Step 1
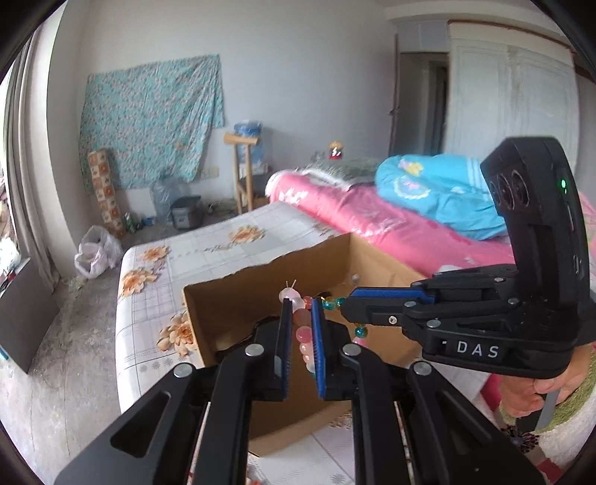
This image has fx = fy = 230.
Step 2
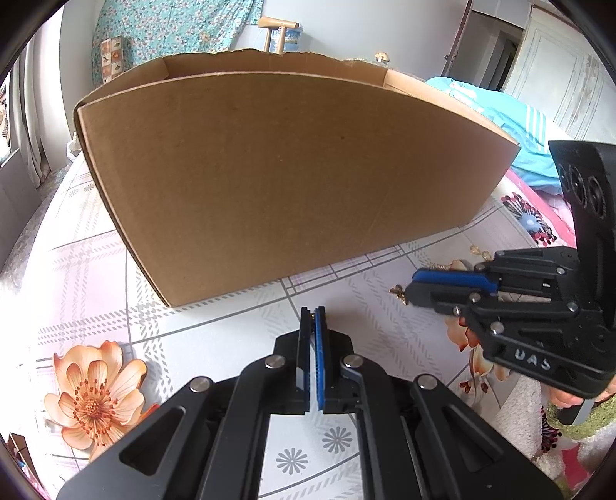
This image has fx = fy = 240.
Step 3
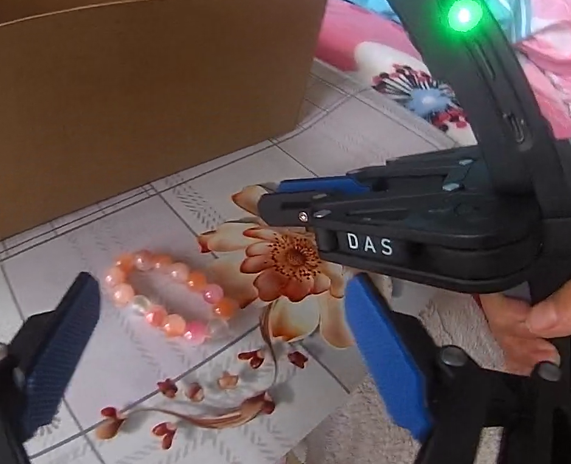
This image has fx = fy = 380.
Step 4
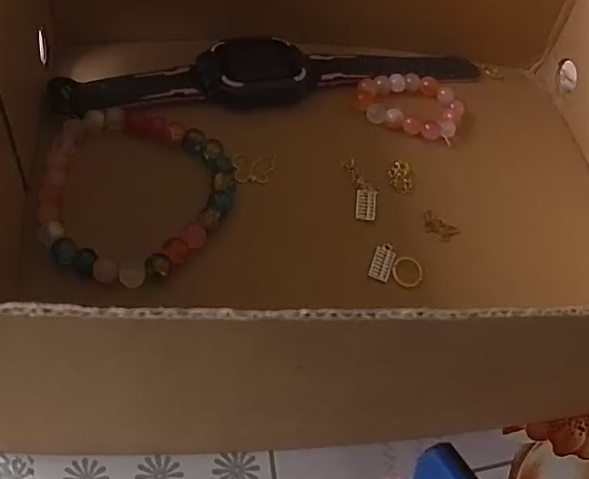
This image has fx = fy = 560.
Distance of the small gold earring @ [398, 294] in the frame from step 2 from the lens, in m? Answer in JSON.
{"result_m": 0.15}
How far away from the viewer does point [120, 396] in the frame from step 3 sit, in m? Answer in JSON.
{"result_m": 0.13}
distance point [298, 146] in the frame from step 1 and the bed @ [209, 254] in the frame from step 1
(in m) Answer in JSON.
{"result_m": 1.91}
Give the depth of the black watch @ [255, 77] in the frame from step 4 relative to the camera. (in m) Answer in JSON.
{"result_m": 0.25}
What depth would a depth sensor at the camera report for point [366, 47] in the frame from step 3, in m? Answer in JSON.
{"result_m": 0.38}
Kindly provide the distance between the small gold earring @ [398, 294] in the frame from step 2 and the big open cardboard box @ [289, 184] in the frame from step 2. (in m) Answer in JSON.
{"result_m": 0.11}
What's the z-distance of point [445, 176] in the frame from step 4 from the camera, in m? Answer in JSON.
{"result_m": 0.25}
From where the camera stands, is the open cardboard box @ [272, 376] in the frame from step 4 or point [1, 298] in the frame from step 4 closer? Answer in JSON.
{"result": "open cardboard box @ [272, 376] in the frame from step 4"}
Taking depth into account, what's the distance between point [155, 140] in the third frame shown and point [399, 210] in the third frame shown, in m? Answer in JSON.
{"result_m": 0.13}
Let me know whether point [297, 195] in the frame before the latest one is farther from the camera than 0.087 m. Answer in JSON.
{"result": true}
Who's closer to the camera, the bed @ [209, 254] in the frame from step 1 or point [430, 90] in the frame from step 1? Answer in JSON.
{"result": "bed @ [209, 254] in the frame from step 1"}
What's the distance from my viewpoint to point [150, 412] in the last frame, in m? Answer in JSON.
{"result_m": 0.12}
